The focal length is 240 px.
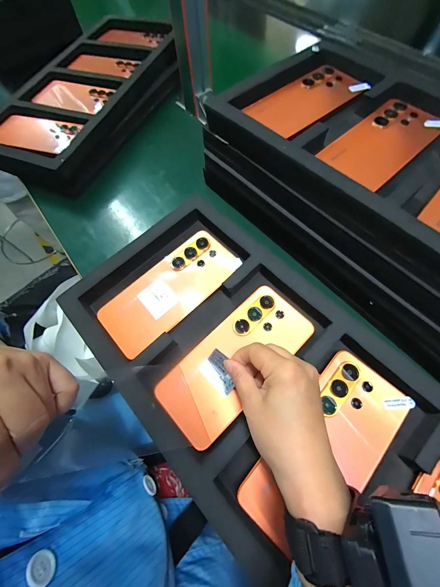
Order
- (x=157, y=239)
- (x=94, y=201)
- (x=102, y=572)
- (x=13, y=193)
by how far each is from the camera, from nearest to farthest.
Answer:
(x=102, y=572), (x=157, y=239), (x=94, y=201), (x=13, y=193)

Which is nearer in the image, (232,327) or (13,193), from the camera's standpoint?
(232,327)

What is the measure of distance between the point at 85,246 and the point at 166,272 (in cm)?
18.5

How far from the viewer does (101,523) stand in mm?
205

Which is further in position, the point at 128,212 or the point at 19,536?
the point at 128,212

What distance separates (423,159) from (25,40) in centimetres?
82.1

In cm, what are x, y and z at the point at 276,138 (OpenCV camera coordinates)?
(6.0, -16.6, 25.7)

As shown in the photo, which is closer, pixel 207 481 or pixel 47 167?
pixel 207 481

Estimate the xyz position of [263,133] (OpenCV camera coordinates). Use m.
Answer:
(0.047, -0.174, 0.261)

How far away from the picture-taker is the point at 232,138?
11.66 inches

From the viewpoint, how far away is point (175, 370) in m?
0.250

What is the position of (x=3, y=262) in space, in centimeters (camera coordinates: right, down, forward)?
(-112.4, -15.9, 124.5)

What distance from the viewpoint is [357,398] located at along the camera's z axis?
8.97 inches

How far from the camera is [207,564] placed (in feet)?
0.972

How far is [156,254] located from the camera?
1.042ft

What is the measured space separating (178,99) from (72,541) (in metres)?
0.672

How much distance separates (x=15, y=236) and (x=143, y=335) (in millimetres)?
1396

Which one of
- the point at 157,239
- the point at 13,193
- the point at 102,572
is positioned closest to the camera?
the point at 102,572

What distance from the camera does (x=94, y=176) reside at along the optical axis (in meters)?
0.424

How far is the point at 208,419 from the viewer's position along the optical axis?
0.232m

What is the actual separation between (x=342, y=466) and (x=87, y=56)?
2.686 feet

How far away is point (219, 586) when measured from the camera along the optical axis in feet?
0.942

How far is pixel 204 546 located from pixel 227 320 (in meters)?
0.308
